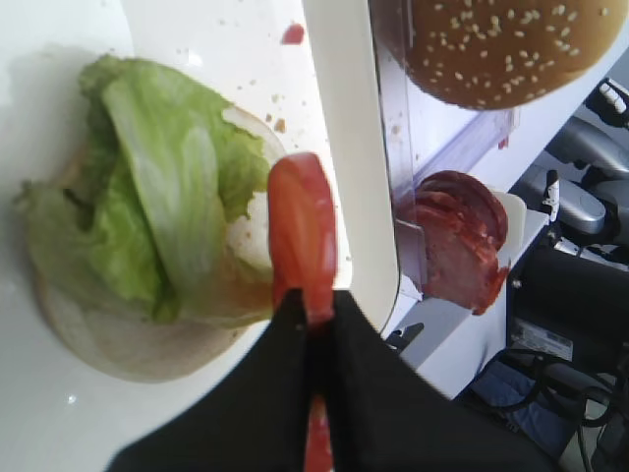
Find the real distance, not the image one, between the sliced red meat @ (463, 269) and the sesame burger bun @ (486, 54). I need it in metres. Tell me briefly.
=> I get 0.108 meters.
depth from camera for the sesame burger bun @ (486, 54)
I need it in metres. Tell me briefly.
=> 0.168 meters, roughly.
